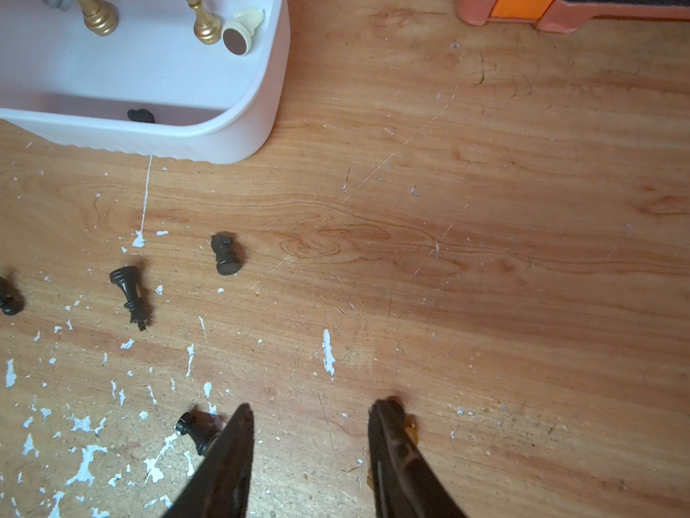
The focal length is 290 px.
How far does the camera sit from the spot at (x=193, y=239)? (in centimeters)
That's 22.2 cm.
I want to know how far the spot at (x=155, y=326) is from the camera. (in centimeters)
I'd estimate 21.1 cm.
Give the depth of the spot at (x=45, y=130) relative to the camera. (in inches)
Looks like 7.4 in.
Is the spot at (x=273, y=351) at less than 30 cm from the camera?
Yes
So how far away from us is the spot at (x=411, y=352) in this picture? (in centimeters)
Approximately 20.7 cm.
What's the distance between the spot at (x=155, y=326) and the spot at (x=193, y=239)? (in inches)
They're about 2.7 in apart.
